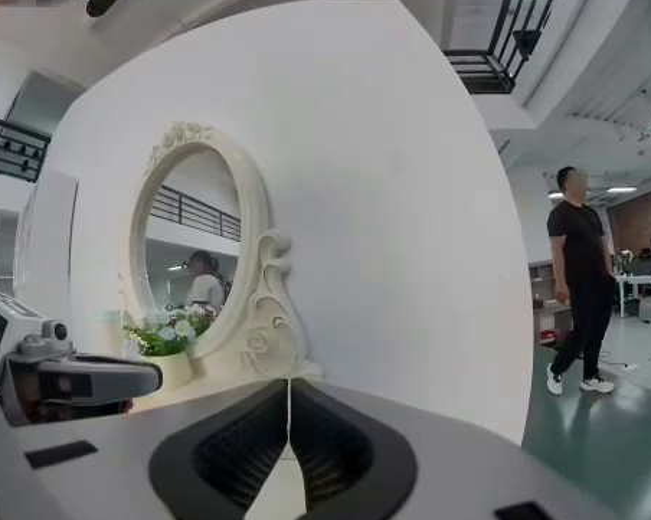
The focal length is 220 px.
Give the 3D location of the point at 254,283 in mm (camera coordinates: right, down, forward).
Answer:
(-148, 47, 434)

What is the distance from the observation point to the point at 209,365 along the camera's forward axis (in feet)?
1.443

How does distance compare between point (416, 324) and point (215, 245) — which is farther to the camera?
point (215, 245)

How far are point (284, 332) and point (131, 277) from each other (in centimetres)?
54.4

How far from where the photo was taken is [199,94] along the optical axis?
1.876 feet

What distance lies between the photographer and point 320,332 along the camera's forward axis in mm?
433

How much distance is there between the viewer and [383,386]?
392 millimetres

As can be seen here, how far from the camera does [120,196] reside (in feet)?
2.006

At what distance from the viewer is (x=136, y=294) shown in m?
0.512

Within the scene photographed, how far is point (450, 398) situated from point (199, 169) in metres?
0.831

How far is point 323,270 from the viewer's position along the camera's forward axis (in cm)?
45.0

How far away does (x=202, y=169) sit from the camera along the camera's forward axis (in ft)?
1.767

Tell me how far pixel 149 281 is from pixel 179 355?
298 mm

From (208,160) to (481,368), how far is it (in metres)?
0.824

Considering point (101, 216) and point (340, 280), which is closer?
point (340, 280)

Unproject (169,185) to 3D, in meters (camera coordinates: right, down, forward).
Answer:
(-0.483, -0.248, 0.567)

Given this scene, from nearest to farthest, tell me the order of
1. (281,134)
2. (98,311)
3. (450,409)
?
1. (450,409)
2. (281,134)
3. (98,311)

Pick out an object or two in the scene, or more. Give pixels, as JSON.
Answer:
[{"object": "person", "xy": [579, 274]}]
